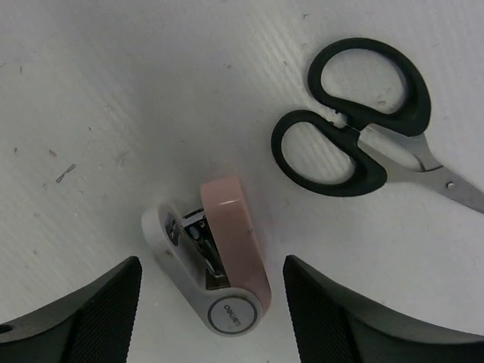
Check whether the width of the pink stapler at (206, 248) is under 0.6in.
nope

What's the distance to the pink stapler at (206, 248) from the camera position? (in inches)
6

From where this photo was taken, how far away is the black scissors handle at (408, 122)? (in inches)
5

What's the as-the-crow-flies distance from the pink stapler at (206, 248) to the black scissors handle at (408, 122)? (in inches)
4

